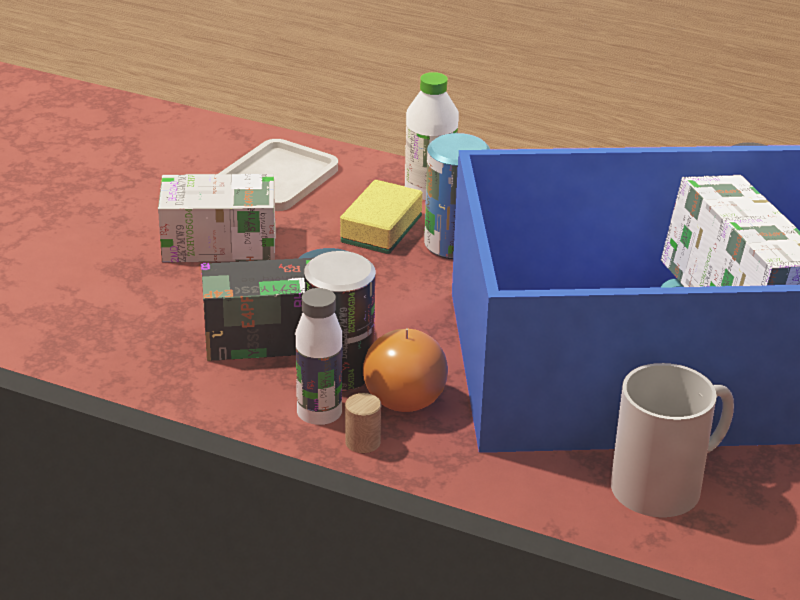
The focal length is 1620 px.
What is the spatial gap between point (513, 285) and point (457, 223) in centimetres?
10.4

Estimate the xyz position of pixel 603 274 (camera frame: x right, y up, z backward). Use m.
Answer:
(0.210, 0.026, -1.677)

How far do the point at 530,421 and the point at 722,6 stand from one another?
8.922ft

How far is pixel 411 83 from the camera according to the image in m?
3.575

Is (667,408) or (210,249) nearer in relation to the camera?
(667,408)

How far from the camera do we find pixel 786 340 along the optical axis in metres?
1.427

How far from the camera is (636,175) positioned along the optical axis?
1.613m

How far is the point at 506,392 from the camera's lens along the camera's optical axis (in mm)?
1438

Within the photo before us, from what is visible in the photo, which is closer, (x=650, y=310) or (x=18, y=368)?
(x=650, y=310)

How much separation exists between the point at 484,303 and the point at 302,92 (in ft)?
7.169

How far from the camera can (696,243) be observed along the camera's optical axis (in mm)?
1564

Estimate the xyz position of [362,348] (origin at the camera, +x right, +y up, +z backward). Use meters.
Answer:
(-0.035, -0.045, -1.522)

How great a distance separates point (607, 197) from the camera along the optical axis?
5.332 feet

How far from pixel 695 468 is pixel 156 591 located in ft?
1.547

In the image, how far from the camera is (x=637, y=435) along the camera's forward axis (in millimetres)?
1371

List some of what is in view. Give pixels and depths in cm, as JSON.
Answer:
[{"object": "bottle", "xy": [427, 126], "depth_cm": 179.6}, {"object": "mug", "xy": [664, 444], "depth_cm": 136.2}]

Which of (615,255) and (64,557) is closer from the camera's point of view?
(64,557)

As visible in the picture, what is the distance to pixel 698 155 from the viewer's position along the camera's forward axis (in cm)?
160.5
